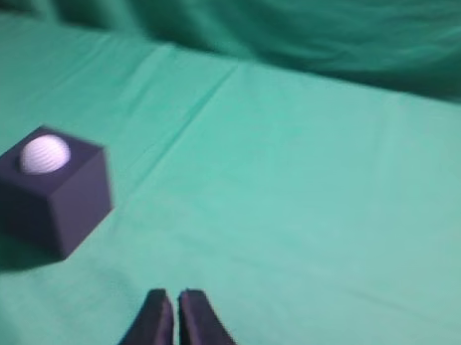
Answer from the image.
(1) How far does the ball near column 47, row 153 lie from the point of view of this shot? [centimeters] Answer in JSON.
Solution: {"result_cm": 44.3}
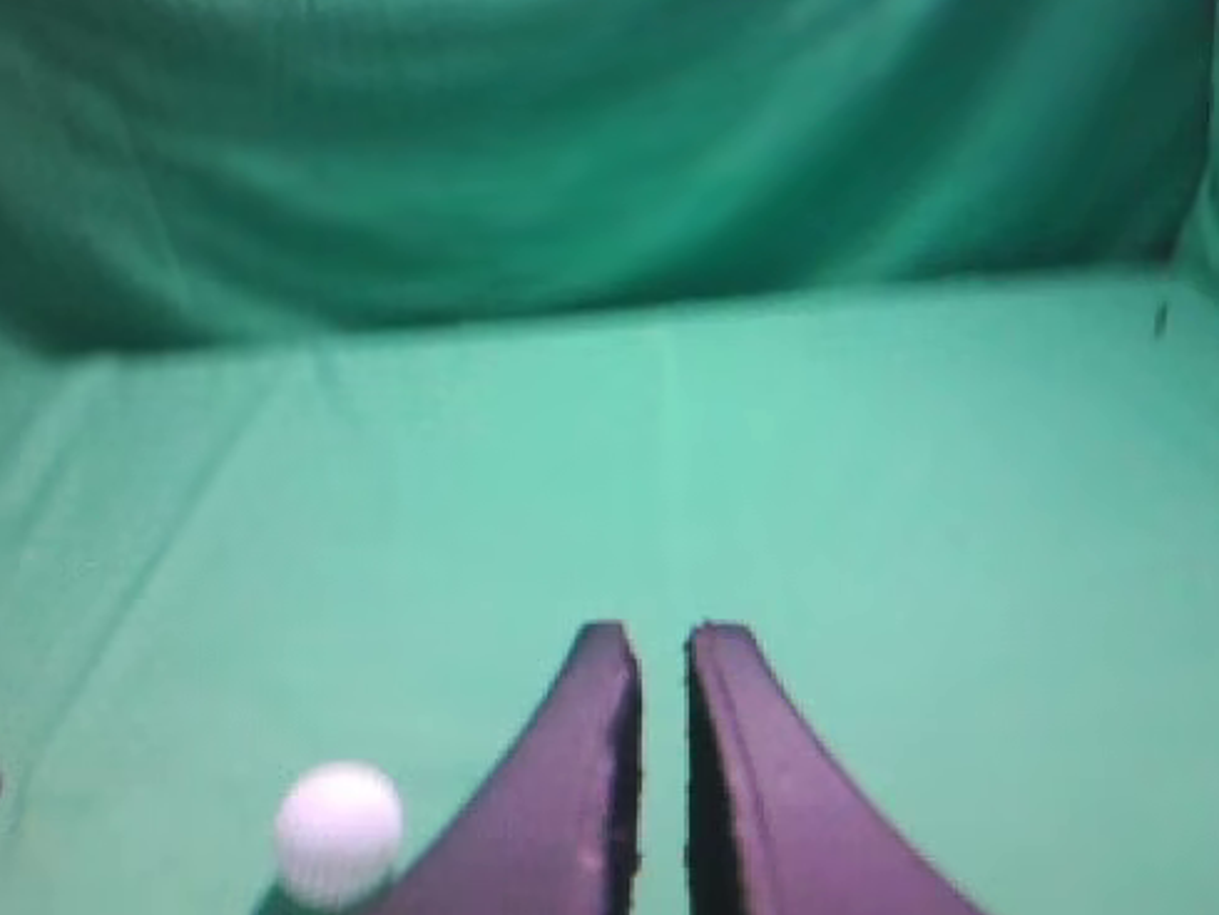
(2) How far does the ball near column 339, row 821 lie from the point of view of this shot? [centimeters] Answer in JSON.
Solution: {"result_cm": 37.4}
